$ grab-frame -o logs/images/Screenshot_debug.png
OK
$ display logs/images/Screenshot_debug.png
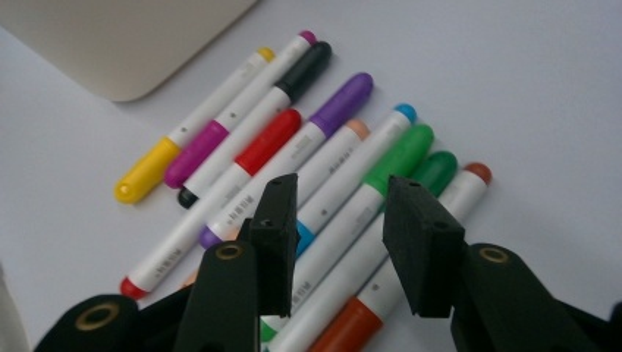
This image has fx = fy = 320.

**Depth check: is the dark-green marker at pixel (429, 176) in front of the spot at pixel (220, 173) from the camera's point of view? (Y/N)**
Y.

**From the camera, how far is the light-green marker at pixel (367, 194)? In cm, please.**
~16.2 centimetres.

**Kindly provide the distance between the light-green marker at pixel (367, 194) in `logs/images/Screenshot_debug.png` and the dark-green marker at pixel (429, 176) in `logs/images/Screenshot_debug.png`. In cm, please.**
~3.2 centimetres.

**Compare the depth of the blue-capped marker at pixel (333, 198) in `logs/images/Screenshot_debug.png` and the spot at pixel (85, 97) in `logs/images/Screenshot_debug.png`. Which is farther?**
The spot at pixel (85, 97) in `logs/images/Screenshot_debug.png`.

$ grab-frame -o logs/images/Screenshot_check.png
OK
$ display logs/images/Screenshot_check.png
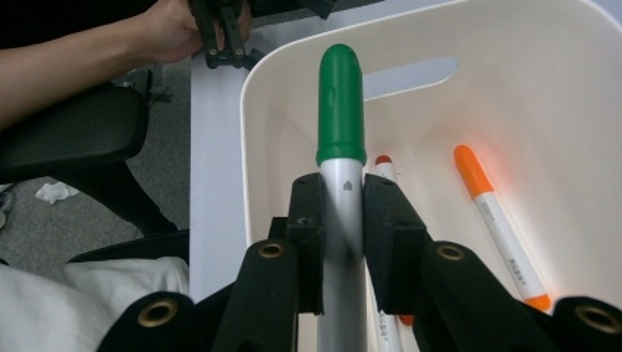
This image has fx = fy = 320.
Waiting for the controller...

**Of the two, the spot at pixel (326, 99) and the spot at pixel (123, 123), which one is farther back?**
The spot at pixel (123, 123).

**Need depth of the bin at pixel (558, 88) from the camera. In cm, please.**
~18.2 centimetres.

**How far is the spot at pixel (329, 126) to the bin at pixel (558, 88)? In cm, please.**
~15.6 centimetres.

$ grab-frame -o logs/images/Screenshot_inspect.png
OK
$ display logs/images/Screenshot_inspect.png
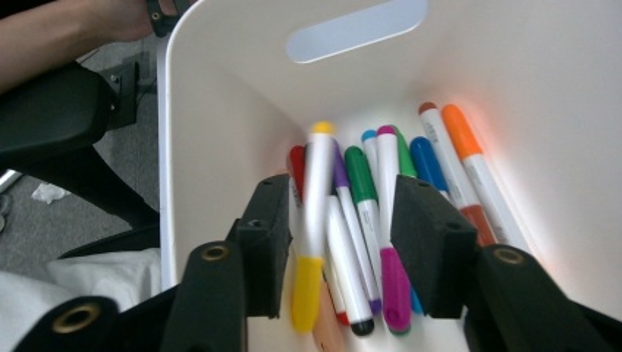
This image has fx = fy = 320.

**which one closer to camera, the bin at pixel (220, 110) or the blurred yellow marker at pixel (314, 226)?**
The bin.

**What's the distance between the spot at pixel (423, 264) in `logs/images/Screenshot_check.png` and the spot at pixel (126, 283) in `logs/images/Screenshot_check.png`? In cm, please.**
~38.9 centimetres.

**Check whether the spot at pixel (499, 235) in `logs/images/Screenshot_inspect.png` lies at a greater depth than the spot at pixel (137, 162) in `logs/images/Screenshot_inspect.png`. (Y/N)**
N.

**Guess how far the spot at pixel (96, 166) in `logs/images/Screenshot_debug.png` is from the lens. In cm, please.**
~21.8 centimetres.

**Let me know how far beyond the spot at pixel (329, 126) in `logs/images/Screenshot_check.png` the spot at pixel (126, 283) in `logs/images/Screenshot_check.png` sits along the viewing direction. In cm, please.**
~24.8 centimetres.

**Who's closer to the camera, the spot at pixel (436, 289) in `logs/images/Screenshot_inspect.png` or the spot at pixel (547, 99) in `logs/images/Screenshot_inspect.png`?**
The spot at pixel (436, 289) in `logs/images/Screenshot_inspect.png`.

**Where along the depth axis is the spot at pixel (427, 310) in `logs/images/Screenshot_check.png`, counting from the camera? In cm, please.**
~6.7 centimetres.

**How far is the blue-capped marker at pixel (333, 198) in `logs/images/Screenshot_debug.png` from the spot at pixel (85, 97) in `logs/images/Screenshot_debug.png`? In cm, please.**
~21.9 centimetres.

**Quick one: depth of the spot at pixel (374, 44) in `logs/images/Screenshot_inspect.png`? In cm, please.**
~19.4 centimetres.

